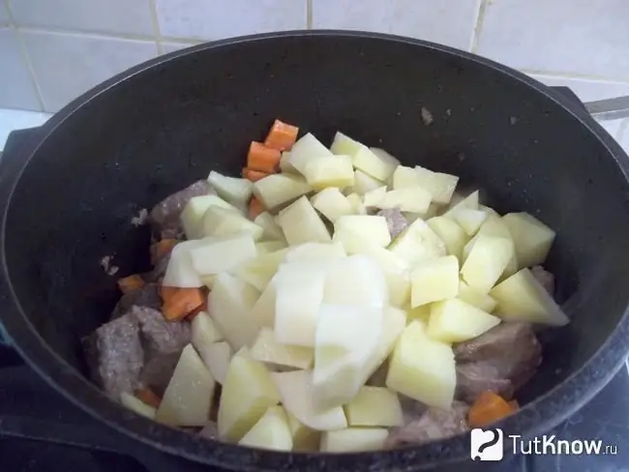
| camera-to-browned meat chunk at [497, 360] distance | 0.448 m |
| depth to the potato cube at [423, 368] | 0.419 m |
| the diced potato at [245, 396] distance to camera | 0.416 m |
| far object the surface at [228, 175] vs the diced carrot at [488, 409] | The surface at [228, 175] |
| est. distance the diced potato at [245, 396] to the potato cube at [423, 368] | 0.072 m |
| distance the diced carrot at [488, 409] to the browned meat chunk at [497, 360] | 0.029 m |
